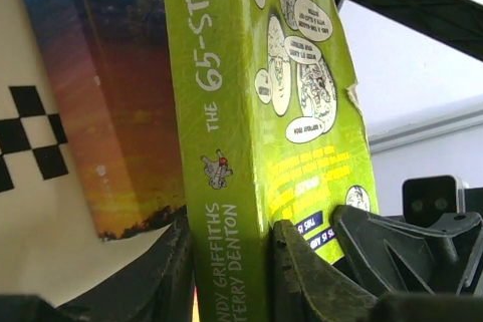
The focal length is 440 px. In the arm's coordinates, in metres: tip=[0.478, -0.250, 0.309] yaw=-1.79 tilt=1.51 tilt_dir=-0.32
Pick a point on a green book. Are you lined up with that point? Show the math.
Green book: pixel (270, 123)
Where the gripper would land, going straight down: (110, 262)
Offset right in the picture ≈ -0.012 m (as if seen from straight overhead; perspective puts the point's pixel right of the landing spot)
Offset up in the picture ≈ 0.027 m
Picture right, in the arm's axes = (cos(yaw), sin(yaw)) = (cos(-1.79), sin(-1.79)) = (-0.217, -0.976)
Picture up, in the arm's axes = (-sin(yaw), cos(yaw)) = (0.976, -0.217)
Move = offset right × picture right + offset up × picture up = -0.012 × (-0.217, -0.976) + 0.027 × (0.976, -0.217) = (0.029, 0.006) m
Goal = tip + move = (0.478, -0.250) + (0.029, 0.006) = (0.507, -0.244) m
Distance to move = √(0.029² + 0.006²) = 0.030 m
Lined up (within 0.02 m)? 0.030 ≥ 0.02, so no
